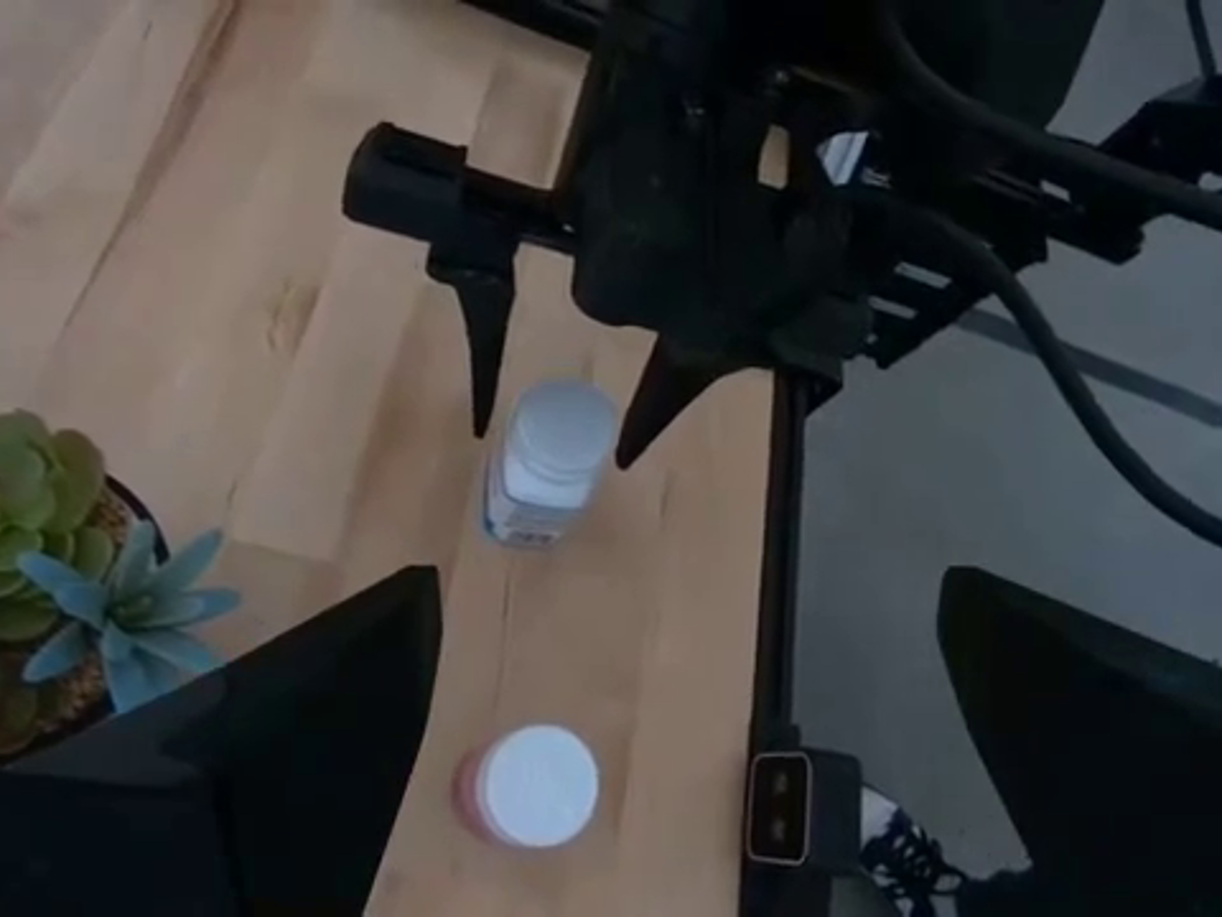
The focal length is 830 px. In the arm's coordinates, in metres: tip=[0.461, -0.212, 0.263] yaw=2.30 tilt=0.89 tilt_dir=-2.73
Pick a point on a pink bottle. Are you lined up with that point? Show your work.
Pink bottle: at (525, 783)
Spot straight below the gripper: (419, 800)
Error right in the picture ≈ 0.023 m
Error up in the picture ≈ -0.001 m
Picture right, in the arm's axes = (cos(yaw), sin(yaw)) = (cos(2.30), sin(2.30)) = (-0.666, 0.746)
Picture up, in the arm's axes = (-sin(yaw), cos(yaw)) = (-0.746, -0.666)
Move = error right · picture right + error up · picture up = 0.023 · (-0.666, 0.746) + (-0.001) · (-0.746, -0.666) = (-0.015, 0.018) m
Goal = tip + move = (0.461, -0.212) + (-0.015, 0.018) = (0.446, -0.194) m
Length of the move = √((-0.015)² + 0.018²) = 0.023 m
Lined up (within 0.02 m)? 0.023 ≥ 0.02, so no
